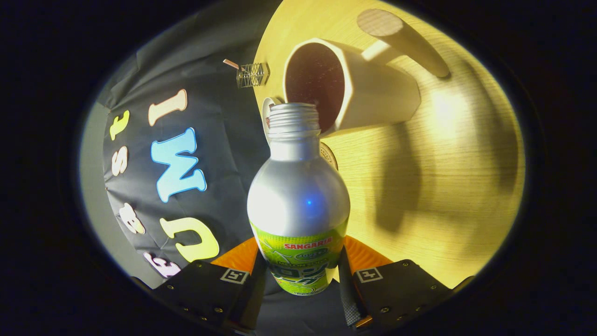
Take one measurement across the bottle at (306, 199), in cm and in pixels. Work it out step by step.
Real size ≈ 5.9 cm
Edge pixels: (249, 189), (349, 207)
Size in pixels = √((349 − 249)² + (207 − 189)²) = 102 px
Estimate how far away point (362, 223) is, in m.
0.253
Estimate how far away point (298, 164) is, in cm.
7.9
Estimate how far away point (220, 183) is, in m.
0.593
